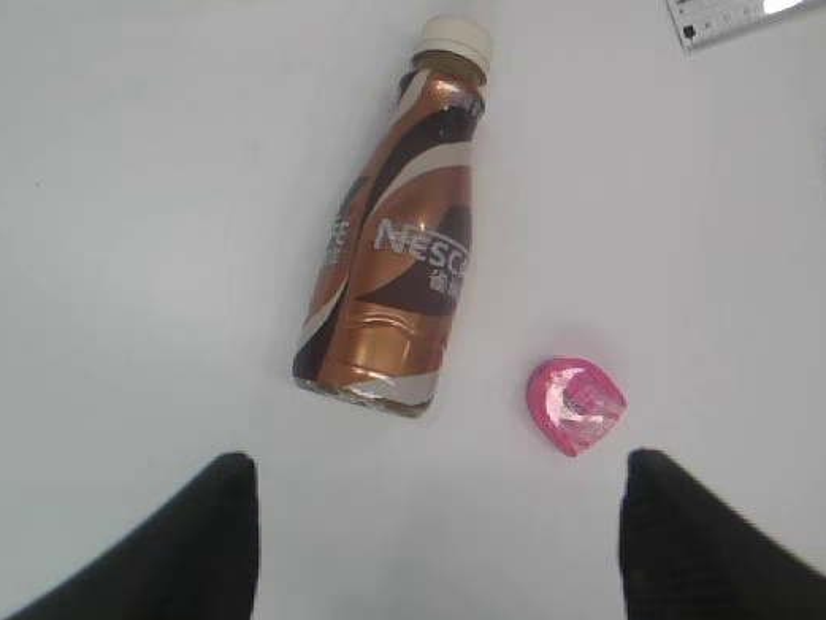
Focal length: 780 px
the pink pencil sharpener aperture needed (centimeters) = 3.8
